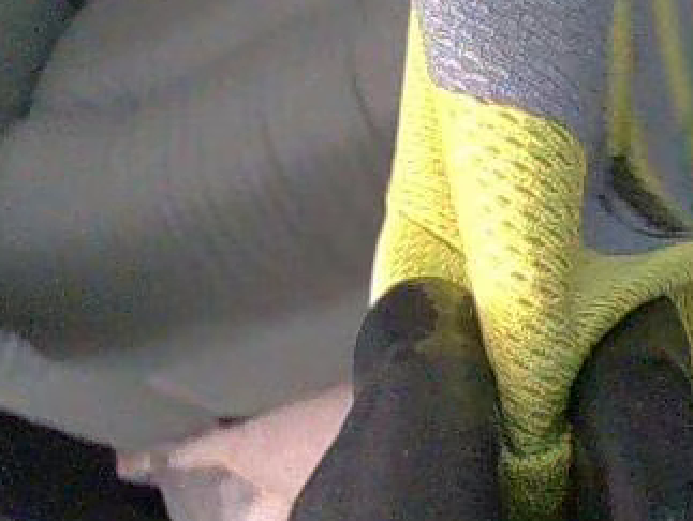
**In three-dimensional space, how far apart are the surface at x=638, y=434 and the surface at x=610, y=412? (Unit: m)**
0.003 meters

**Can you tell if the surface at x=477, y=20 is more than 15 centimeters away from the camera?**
nope

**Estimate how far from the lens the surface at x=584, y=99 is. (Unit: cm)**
7.4 centimeters

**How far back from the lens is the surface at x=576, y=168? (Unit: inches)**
2.8 inches

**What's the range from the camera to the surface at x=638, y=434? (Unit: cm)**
6.2 centimeters

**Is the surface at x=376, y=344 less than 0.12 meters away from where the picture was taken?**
yep

